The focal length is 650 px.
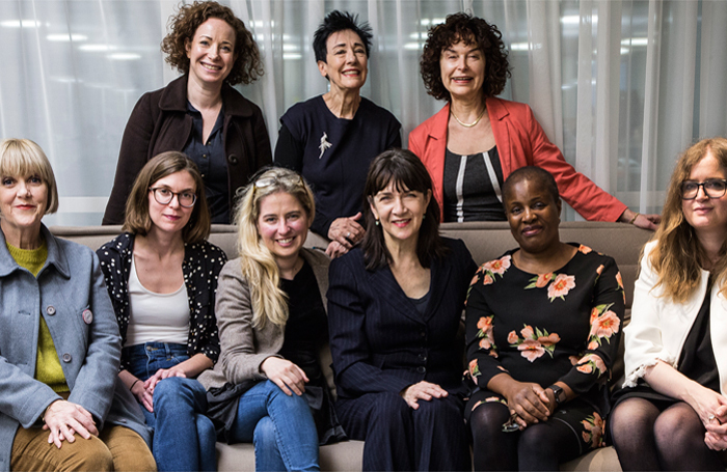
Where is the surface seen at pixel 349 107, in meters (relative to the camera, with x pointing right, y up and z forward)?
(-0.06, 0.57, 2.85)

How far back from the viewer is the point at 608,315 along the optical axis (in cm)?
191

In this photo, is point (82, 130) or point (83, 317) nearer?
point (83, 317)

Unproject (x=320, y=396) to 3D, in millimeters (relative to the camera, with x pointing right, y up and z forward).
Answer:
(-133, -496, 1997)

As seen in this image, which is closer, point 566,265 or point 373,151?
point 566,265

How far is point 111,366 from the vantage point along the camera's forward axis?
189 centimetres

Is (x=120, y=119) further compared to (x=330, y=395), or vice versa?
(x=120, y=119)

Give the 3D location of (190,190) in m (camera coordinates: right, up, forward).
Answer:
(-0.59, 0.16, 2.21)

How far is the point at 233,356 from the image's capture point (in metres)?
1.97

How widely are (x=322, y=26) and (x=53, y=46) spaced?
1.27 m

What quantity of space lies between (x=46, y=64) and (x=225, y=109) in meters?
0.94

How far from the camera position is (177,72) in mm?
3014

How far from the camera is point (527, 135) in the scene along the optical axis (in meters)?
2.78

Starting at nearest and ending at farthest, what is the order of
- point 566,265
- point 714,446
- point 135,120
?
point 714,446, point 566,265, point 135,120

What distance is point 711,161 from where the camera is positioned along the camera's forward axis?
1788 millimetres

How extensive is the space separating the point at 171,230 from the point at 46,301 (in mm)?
467

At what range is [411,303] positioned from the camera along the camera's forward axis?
2043 millimetres

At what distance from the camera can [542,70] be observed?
3012mm

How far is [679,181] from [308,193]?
1.15 metres

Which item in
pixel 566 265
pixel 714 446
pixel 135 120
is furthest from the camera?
pixel 135 120

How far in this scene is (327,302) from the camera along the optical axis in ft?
7.09

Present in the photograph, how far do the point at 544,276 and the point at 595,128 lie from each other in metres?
1.32

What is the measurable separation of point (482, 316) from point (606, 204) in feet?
3.31
